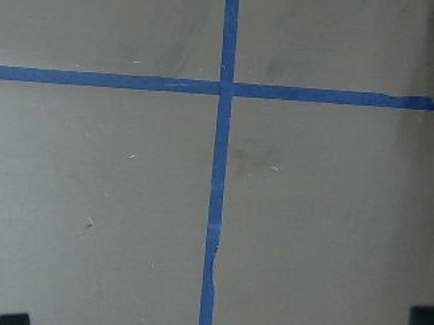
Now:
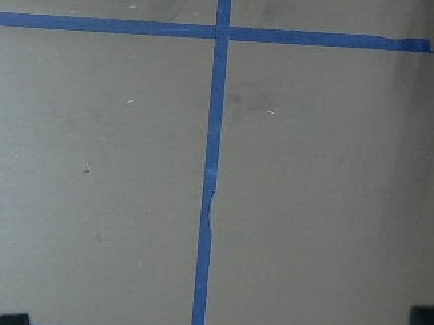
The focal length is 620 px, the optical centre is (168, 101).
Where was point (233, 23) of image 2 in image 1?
[236, 79]
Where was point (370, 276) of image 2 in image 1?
out of view
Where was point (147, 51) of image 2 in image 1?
[151, 106]
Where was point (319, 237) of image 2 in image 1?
[323, 295]
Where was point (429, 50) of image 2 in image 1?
[432, 107]
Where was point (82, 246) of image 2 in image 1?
[83, 302]
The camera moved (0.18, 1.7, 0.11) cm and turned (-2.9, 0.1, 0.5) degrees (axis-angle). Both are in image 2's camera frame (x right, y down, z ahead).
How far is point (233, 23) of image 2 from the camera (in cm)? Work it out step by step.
Same point in image 1: (236, 79)
Lens distortion: small
With the camera's turn undone = (236, 79) rotated by (2.9, -0.1, -0.5) degrees = (235, 47)
Parallax in y = 47 - 23 = 24 px
Pixels from centre = 47 - 101 = -54 px
Depth = (focal length × move down - pixels from centre × move ahead) / parallax = (620 × 1.7 - (-54) × 0.11) / 24 = (1054 - (-5.94)) / 24 = 1059.94 / 24 = 44.2 cm
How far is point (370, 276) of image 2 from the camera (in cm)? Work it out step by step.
Same point in image 1: out of view, so can't triangulate
Estimated depth ≈ 48.0 cm
